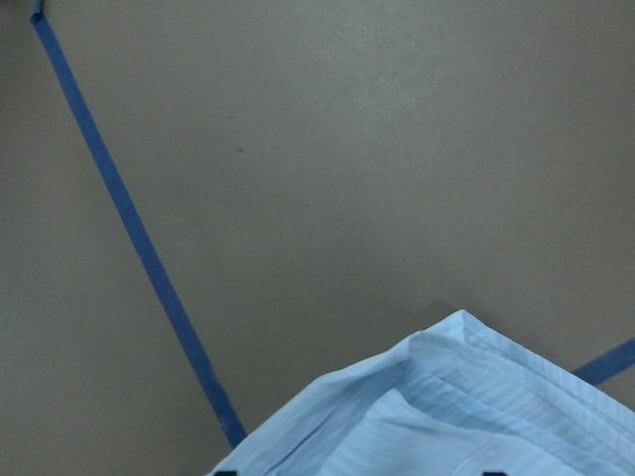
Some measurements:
how far away is pixel (545, 214) from the camera in this shot
(Unit: inches) -> Roughly 8.6 in.
For pixel (602, 197) and pixel (215, 149), whose distance to the camera is larger? -> Pixel (215, 149).
Check: pixel (401, 113) nearer than 5 in to camera? -> No.
Estimate the camera's range to pixel (497, 85). (Unit: inches) -> Roughly 9.2 in.
Where along the depth axis is pixel (356, 89), counting from the camera? (Unit: inches) -> Roughly 9.8 in.
How much distance separates the camera from pixel (192, 71)? (Unit: inches) -> Roughly 10.5 in.
